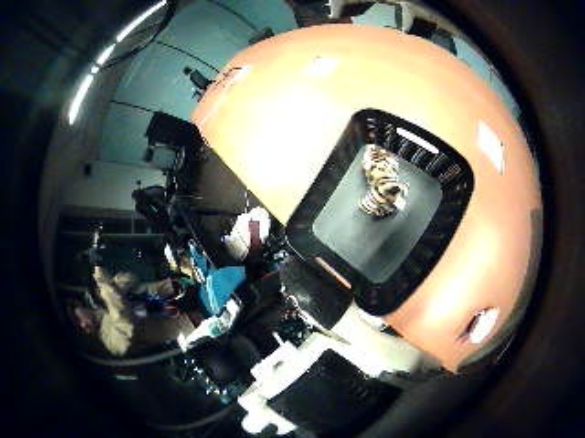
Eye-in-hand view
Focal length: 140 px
[INFO] sensor-to-point at (393, 234) distance: 30.2 cm
[INFO] the point at (302, 115) z-depth: 47.4 cm
[INFO] true distance the point at (302, 115) to the point at (240, 93): 68.6 cm
[INFO] depth at the point at (214, 331): 45.9 cm
[INFO] point-to-point distance the point at (393, 234)–the point at (214, 331): 80.6 cm
[INFO] depth at the point at (240, 93): 74.8 cm
[INFO] the point at (209, 329) distance from viewpoint: 45.2 cm
